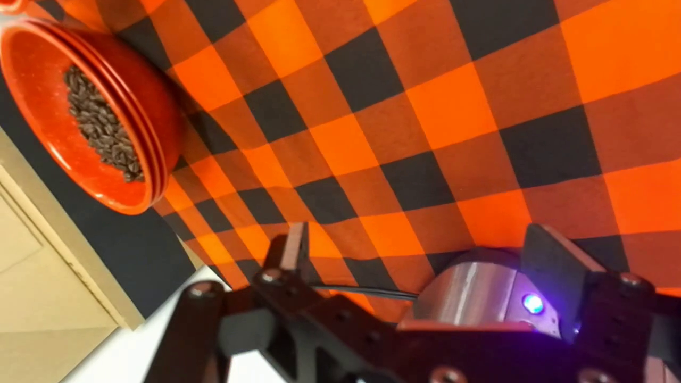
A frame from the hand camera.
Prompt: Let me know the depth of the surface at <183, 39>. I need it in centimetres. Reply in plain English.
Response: The camera sees the surface at <183, 39> at a depth of 28.5 cm.

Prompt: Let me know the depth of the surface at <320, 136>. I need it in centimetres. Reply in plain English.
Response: The camera sees the surface at <320, 136> at a depth of 27.6 cm.

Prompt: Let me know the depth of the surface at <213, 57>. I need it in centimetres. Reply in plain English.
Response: The camera sees the surface at <213, 57> at a depth of 28.2 cm.

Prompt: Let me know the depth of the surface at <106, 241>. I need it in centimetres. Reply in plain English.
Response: The camera sees the surface at <106, 241> at a depth of 74.2 cm.

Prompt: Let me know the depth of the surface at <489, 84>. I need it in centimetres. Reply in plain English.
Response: The camera sees the surface at <489, 84> at a depth of 20.0 cm.

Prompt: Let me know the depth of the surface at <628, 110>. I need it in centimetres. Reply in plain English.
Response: The camera sees the surface at <628, 110> at a depth of 17.7 cm.

